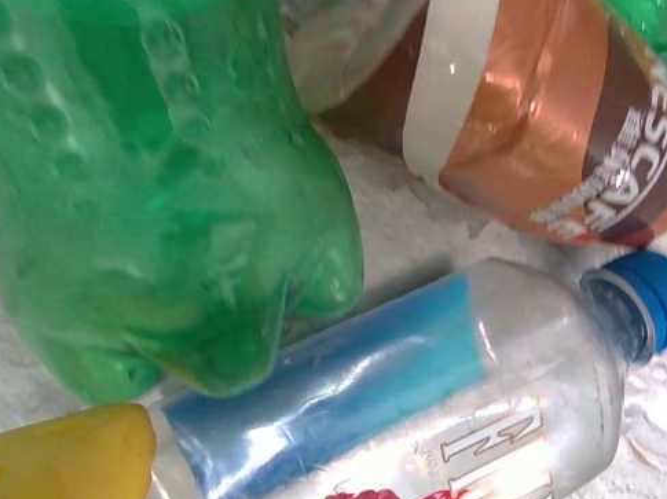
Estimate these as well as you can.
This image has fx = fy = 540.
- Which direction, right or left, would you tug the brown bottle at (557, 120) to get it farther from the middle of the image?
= right
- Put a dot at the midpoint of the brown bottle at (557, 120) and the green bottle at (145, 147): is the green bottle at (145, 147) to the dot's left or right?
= left
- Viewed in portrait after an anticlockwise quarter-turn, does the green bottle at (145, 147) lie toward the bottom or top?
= bottom
